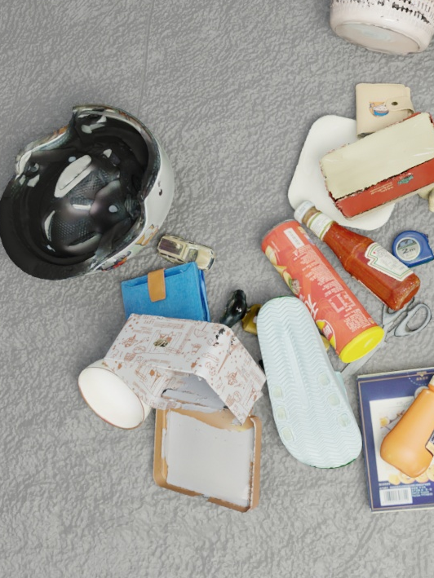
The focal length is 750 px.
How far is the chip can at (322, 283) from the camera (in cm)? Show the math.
Edges: (276, 225), (368, 353)
True size across the view ~ 22.3 cm
Apparent size = sqrt((368 - 276)**2 + (353 - 225)**2) = 158 px
Depth = focal length * true size / apparent size = 750 * 22.3 / 158 = 105.9 cm
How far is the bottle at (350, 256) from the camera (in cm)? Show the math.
Edges: (301, 202), (411, 299)
True size across the view ~ 20.7 cm
Apparent size = sqrt((411 - 301)**2 + (299 - 202)**2) = 147 px
Depth = focal length * true size / apparent size = 750 * 20.7 / 147 = 105.6 cm
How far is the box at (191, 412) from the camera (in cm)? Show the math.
Edges: (180, 319), (181, 493)
True size across the view ~ 23.4 cm
Apparent size = sqrt((181 - 180)**2 + (493 - 319)**2) = 174 px
Depth = focal length * true size / apparent size = 750 * 23.4 / 174 = 100.9 cm
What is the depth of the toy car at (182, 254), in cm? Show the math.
Edges: (157, 243), (214, 262)
True size across the view ~ 9.1 cm
Apparent size = sqrt((214 - 157)**2 + (262 - 243)**2) = 60 px
Depth = focal length * true size / apparent size = 750 * 9.1 / 60 = 113.8 cm
